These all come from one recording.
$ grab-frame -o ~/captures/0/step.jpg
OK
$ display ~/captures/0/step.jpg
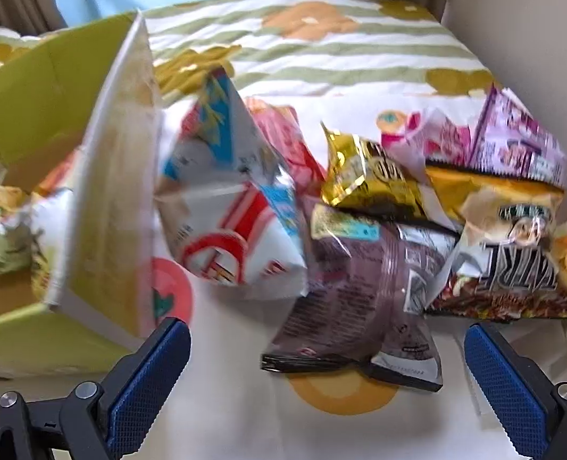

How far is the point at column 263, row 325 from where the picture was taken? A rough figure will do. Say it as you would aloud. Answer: Nine inches
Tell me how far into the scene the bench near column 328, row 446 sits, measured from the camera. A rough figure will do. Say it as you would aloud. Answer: Seven inches
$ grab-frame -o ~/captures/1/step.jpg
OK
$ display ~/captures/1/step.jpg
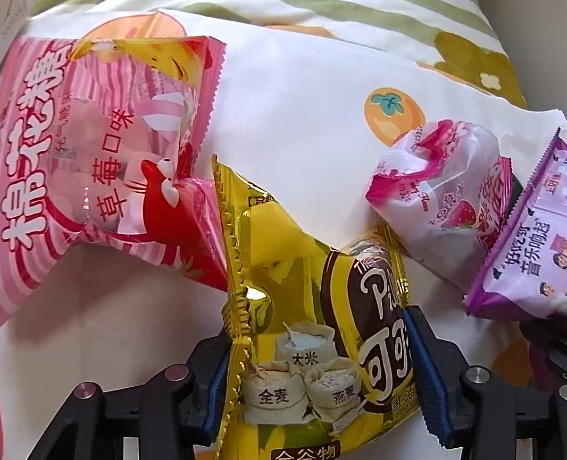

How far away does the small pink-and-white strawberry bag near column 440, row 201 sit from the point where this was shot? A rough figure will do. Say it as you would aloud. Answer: Five inches
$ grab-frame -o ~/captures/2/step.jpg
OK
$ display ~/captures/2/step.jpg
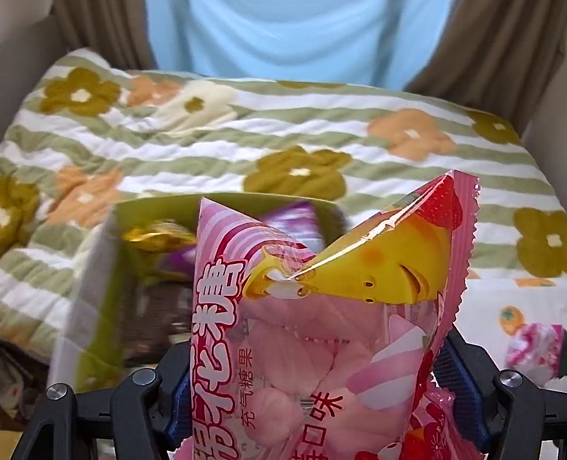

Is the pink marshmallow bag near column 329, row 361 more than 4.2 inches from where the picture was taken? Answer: Nope
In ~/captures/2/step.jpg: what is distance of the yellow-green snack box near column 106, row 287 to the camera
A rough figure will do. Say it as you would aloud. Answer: Twelve inches
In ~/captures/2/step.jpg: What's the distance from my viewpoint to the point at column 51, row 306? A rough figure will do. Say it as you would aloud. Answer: Twenty-two inches
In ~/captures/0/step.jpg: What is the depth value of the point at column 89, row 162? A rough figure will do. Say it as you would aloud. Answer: Six inches
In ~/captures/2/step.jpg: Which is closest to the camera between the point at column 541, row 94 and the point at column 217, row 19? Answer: The point at column 541, row 94
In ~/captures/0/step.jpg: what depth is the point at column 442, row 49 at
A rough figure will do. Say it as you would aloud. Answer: Thirty inches
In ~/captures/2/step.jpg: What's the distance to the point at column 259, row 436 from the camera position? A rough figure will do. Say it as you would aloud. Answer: Three inches
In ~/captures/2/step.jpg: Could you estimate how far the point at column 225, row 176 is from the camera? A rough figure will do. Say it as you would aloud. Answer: Thirty-two inches
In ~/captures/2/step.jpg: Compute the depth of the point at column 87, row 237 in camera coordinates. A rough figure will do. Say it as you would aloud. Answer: Twenty-seven inches
